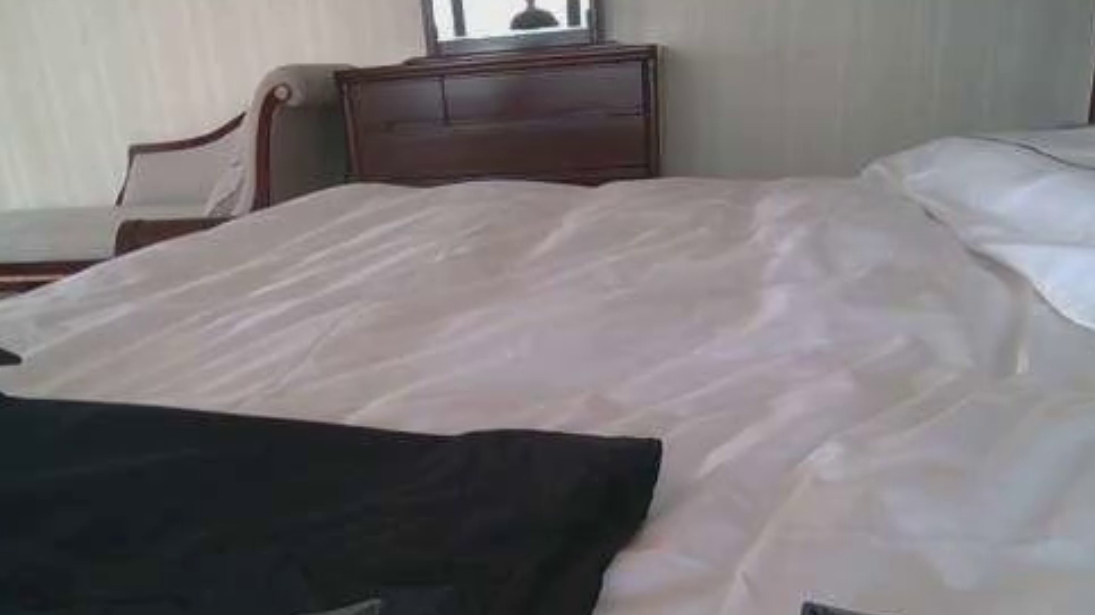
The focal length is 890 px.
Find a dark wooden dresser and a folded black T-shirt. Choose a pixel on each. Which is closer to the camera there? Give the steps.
Dark wooden dresser: pixel (502, 119), depth ≈ 316.2 cm
Folded black T-shirt: pixel (180, 568), depth ≈ 44.1 cm
Comparison: 44.1 < 316.2
Closer: folded black T-shirt
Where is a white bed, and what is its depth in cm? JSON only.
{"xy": [837, 432], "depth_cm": 54.1}
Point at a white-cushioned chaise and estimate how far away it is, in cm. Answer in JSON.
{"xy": [87, 216], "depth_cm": 370.1}
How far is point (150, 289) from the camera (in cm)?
102.4
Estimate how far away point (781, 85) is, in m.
3.427
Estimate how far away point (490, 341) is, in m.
0.756
